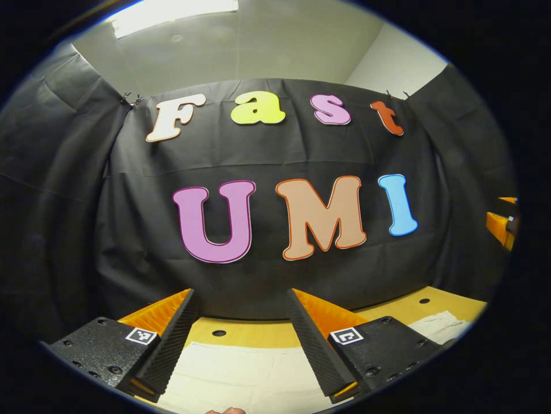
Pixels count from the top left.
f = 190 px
1. From the camera, how far is the point at (229, 234) in inches? Tell me briefly.
Estimated at 22.1 inches.
2. How much distance separates the camera from the desk seen at (273, 333) in inches? Tell me briefly.
19.6 inches or so.
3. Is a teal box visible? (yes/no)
no
